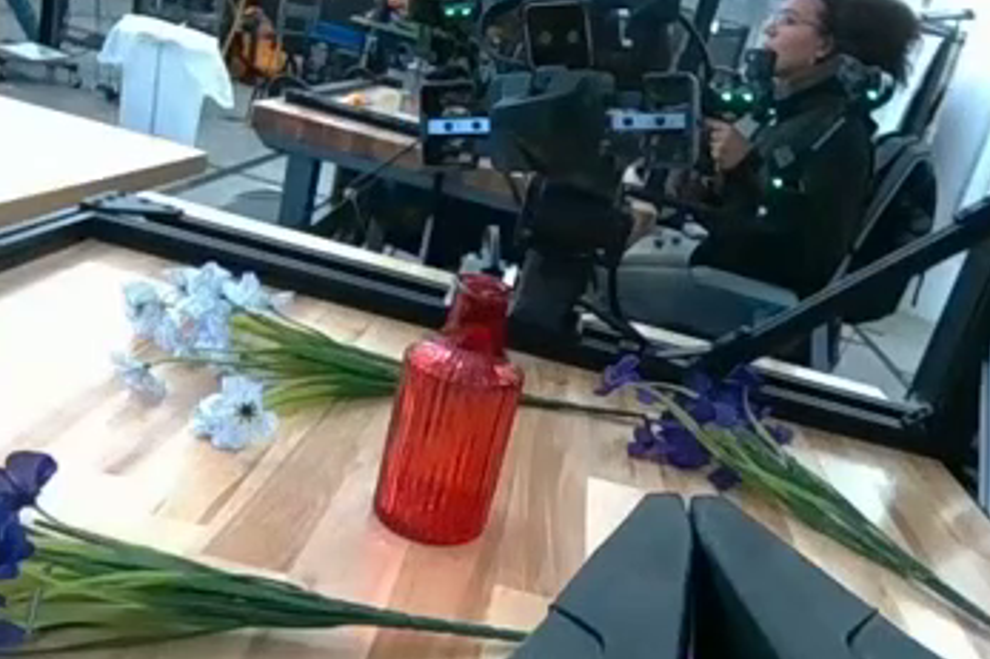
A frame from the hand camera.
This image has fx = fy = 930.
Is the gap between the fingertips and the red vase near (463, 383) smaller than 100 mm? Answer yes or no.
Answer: no
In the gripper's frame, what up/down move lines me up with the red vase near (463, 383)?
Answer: 94 mm down
